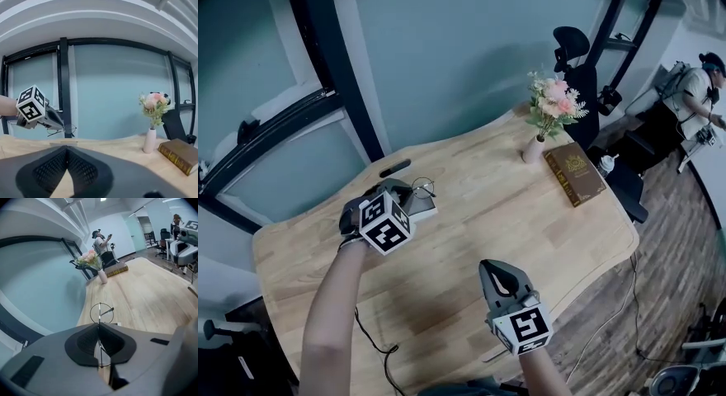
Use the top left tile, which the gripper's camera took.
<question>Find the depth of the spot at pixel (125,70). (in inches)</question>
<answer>39.3 in</answer>
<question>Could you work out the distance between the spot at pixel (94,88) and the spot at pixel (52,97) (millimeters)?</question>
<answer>480 mm</answer>
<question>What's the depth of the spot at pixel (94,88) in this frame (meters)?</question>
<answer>0.899 m</answer>
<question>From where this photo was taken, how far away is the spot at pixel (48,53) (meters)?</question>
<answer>0.749 m</answer>
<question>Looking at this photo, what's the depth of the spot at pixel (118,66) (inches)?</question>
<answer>38.6 in</answer>
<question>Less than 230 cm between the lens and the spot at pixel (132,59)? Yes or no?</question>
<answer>yes</answer>
